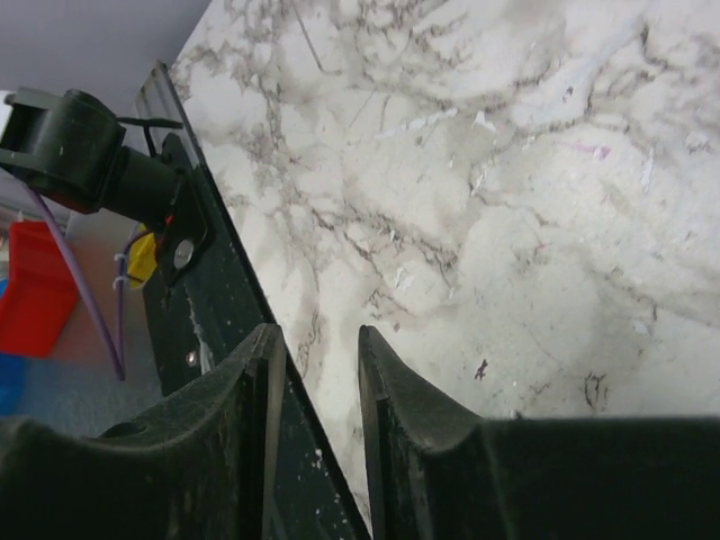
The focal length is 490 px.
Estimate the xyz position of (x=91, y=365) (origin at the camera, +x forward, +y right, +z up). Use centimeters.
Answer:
(50.7, -28.8, -10.2)

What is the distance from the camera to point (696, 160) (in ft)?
0.614

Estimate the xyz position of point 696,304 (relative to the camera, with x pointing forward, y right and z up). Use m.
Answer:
(0.173, 0.117, -0.012)

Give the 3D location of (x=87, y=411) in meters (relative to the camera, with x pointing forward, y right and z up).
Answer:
(0.481, -0.278, -0.144)

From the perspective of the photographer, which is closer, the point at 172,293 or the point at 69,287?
the point at 172,293

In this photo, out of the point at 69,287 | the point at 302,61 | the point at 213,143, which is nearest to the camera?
the point at 302,61

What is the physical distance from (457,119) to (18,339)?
58.4 cm

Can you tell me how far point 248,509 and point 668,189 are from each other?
0.611ft

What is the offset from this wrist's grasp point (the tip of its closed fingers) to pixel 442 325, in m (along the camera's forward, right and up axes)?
(0.090, 0.052, -0.007)

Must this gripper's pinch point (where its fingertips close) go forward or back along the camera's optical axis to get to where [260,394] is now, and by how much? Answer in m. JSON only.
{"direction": "back", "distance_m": 0.039}

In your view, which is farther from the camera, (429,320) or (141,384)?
(141,384)

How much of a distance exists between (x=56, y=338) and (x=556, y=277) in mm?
619

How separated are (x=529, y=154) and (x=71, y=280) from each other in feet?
1.897

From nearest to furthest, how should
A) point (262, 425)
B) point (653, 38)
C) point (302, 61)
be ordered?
point (262, 425) < point (653, 38) < point (302, 61)

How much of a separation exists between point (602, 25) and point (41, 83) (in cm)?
66.9

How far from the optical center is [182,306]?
404 millimetres

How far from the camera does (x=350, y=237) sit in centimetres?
30.1

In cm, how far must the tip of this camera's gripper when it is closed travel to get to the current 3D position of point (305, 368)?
15.1

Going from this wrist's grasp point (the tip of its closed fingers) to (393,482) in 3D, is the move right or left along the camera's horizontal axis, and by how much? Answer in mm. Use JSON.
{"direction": "right", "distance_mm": 17}

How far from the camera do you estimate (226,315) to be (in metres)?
0.365

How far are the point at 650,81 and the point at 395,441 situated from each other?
0.682ft

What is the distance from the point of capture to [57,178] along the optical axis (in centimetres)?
36.6

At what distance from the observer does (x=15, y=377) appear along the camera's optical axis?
627 mm

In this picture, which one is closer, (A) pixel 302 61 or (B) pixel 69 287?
(A) pixel 302 61

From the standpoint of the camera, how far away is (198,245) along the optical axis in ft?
1.348

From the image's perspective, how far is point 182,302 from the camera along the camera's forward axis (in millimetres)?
407

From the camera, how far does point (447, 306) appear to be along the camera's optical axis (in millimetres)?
240
